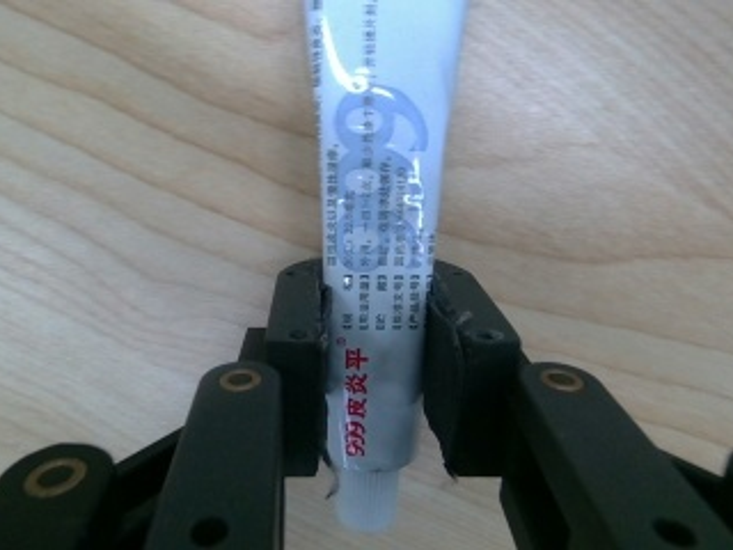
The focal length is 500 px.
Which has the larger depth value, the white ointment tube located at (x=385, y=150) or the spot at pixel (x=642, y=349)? The spot at pixel (x=642, y=349).
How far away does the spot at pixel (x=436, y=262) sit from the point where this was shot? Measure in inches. Approximately 4.2 inches.
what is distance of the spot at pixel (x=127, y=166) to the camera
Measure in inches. Approximately 3.8 inches.
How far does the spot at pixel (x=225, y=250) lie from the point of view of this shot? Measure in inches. Approximately 4.0 inches.
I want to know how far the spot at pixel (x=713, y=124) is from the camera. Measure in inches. Approximately 4.0 inches.
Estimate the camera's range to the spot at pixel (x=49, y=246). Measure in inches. Approximately 3.9 inches.
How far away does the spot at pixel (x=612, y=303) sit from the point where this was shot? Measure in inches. Approximately 4.4 inches.
